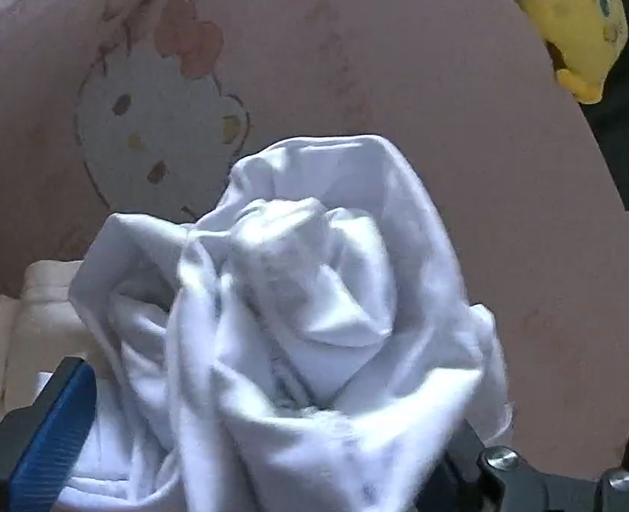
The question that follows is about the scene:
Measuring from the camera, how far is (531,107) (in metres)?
0.444

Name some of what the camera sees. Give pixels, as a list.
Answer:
- white garment [299, 350]

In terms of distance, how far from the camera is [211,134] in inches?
15.06

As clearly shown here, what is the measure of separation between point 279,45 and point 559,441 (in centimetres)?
73.3

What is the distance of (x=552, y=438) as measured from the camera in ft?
2.159

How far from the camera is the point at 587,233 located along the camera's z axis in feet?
1.722

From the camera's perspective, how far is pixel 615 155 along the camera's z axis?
0.555m

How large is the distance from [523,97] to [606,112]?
0.202m

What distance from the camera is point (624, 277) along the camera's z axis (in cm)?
55.7

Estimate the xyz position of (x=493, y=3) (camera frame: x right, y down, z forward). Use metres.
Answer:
(0.188, -0.242, 0.386)

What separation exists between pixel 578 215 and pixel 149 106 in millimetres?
500

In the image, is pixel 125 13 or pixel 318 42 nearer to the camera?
pixel 125 13

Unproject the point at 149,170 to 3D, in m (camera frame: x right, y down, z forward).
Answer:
(-0.134, -0.070, 0.358)

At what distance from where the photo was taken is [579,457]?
694mm

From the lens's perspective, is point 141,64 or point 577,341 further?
point 577,341

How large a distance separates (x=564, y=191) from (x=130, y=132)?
473mm

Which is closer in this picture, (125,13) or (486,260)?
(125,13)

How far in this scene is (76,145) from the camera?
303 mm
